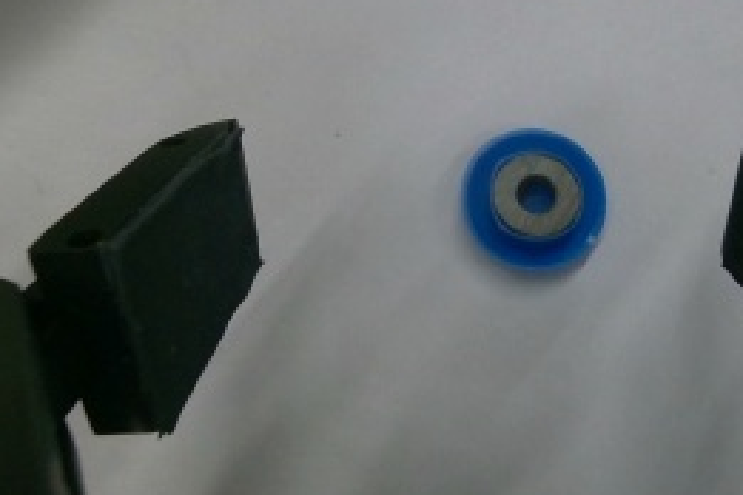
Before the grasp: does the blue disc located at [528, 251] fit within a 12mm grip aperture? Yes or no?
no
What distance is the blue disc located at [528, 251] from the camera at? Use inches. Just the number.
4.8
